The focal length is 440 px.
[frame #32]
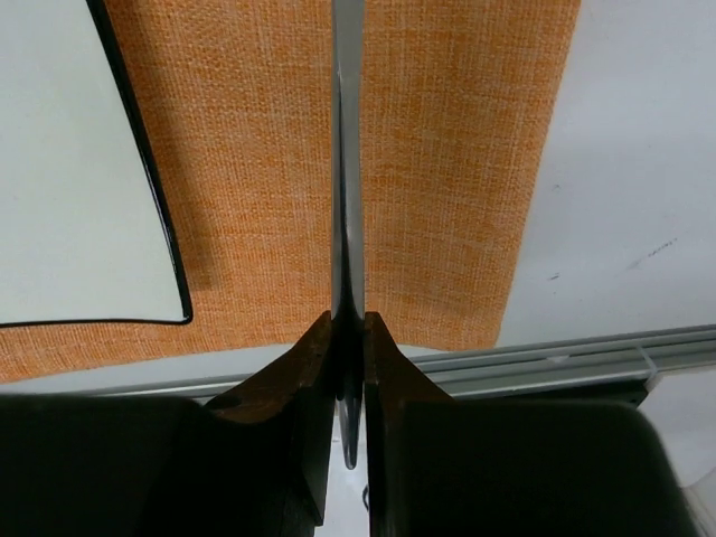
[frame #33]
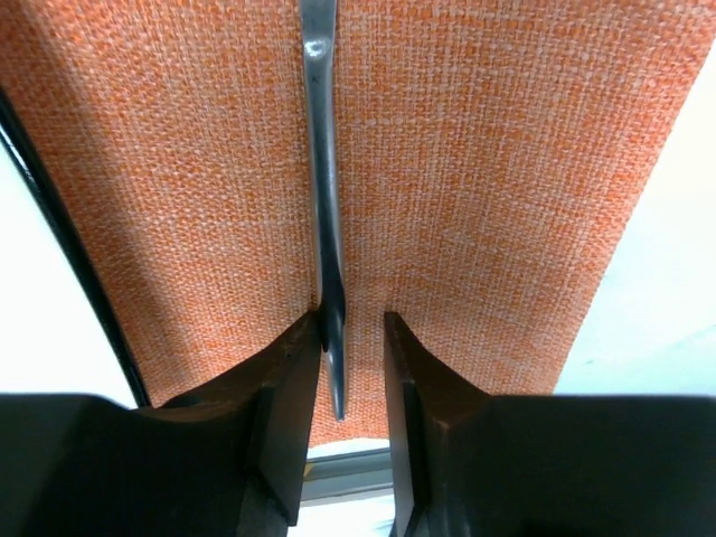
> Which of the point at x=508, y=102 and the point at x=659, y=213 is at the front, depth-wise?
the point at x=508, y=102
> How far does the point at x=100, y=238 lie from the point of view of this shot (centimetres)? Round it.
11 cm
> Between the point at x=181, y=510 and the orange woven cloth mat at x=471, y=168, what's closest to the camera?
the point at x=181, y=510
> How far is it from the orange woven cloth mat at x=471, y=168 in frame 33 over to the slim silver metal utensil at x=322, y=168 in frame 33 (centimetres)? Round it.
4 cm
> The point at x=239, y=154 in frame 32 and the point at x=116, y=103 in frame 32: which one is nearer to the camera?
the point at x=116, y=103 in frame 32
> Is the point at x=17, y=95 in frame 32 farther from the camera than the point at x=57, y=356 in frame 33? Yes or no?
no
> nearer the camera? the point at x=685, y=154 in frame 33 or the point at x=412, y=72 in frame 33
the point at x=412, y=72 in frame 33
